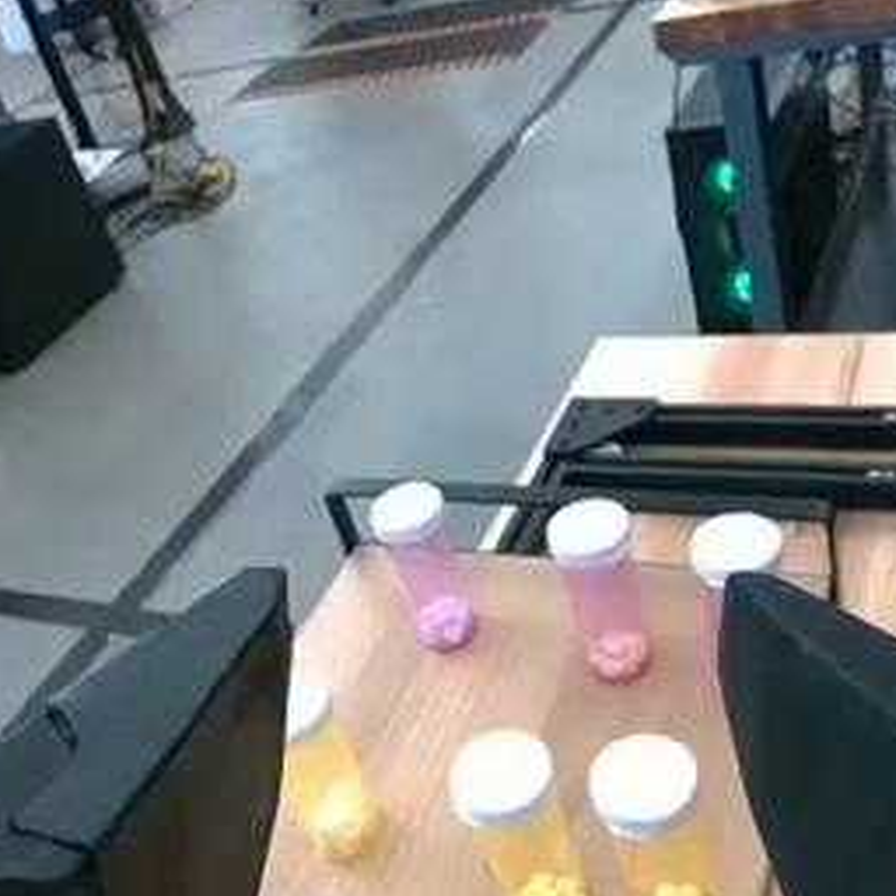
left or right: which way must the white cap at pixel <645, 768> shift to be centred horizontally in the frame?
=> left
In terms of width, is the white cap at pixel <645, 768> smaller than 10 millimeters? (Y/N)
=> N
In this photo, which way must the pink bottle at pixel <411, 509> travel vertically to reach the white cap at pixel <645, 768>: up or down?
=> down
Find the pink bottle in the image. Is the white cap at pixel <645, 768> to the right or left of it?
=> right
